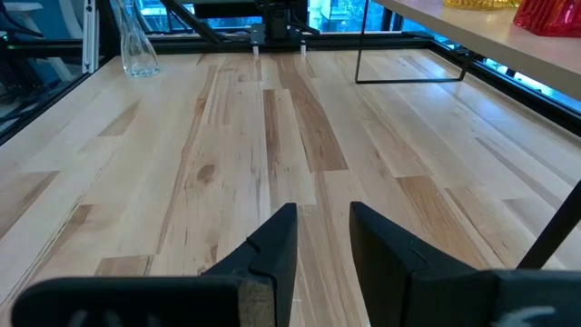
Prompt: What forward distance along the gripper's axis separates the fingertips from the ribbed red vase? In m, please. Leave out the unit.
Response: 0.138

Prompt: Please give the horizontal and the vertical move that line up the jaws with the ribbed red vase. In m, please.
Response: 0.171 to the right; 0.080 up

